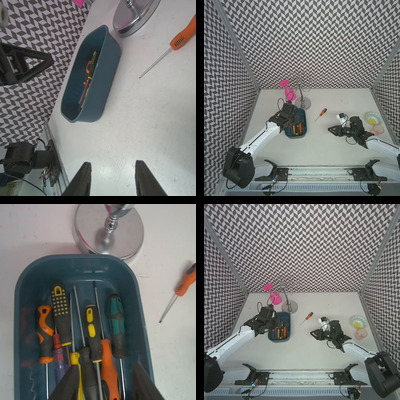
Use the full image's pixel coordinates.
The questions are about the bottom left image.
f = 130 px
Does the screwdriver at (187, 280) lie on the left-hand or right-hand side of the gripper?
Easy: right.

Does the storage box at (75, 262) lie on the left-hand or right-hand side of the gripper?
Easy: left.

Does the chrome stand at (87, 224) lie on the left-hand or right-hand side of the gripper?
Easy: left.

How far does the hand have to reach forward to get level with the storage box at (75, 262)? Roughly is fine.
13 cm from the fingertips.

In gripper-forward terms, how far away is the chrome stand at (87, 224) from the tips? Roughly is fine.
Still 22 cm.

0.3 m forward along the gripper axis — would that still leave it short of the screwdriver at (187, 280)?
no

